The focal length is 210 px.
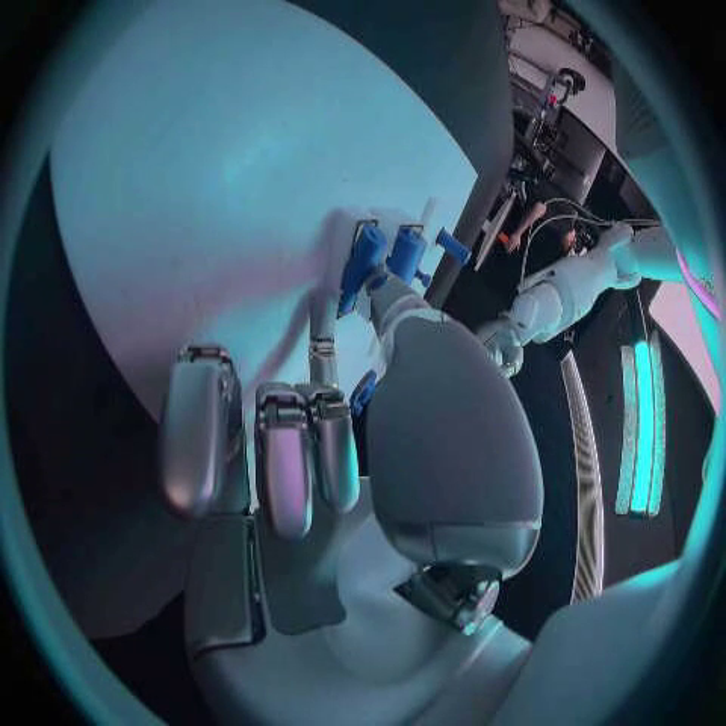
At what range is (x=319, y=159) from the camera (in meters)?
0.07

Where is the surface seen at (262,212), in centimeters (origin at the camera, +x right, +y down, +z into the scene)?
(-4.0, -4.9, 6.9)

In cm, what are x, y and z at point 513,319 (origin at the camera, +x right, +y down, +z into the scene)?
(31.3, -6.8, 34.3)

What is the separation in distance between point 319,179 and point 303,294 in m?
0.05

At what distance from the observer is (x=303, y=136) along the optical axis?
0.200 ft

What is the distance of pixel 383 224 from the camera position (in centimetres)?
11.3

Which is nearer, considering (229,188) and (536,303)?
(229,188)

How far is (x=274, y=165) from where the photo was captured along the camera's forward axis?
2.39 inches

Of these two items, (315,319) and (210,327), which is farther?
(315,319)

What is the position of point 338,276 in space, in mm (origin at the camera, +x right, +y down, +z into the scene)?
(-13, -43, 124)

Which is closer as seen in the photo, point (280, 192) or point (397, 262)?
point (280, 192)

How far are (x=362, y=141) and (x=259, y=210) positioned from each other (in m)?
0.06

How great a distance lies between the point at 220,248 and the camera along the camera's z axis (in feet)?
0.21

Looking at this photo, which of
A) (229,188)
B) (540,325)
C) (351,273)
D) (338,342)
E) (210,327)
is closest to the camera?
(229,188)

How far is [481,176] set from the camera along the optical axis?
0.856 feet

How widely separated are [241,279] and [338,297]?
6.8 cm

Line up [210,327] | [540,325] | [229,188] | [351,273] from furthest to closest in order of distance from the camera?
[540,325], [351,273], [210,327], [229,188]

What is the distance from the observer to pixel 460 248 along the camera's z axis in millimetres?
208

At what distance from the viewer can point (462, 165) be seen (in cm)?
17.7

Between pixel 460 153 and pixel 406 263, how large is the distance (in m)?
0.15

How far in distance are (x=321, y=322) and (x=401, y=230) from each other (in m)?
0.07

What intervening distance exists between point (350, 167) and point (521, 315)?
40.3 cm

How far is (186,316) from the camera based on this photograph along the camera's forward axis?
6.5 centimetres
